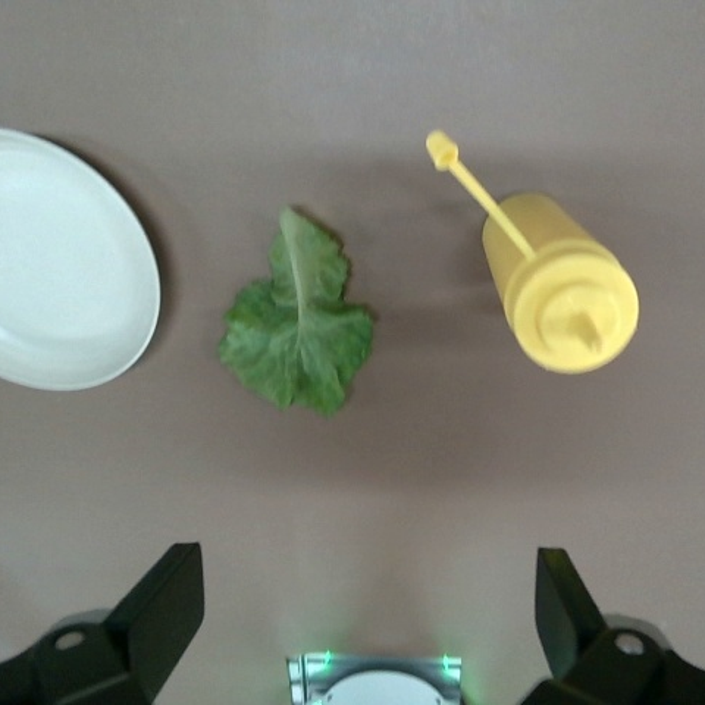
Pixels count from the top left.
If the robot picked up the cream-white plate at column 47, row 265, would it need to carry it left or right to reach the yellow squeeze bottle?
Right.

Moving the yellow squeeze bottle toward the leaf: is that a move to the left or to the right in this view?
Left.

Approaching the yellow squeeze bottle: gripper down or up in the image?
Up.

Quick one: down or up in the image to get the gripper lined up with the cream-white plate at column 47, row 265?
Up.

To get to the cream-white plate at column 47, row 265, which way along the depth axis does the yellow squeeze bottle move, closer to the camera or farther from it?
Farther.

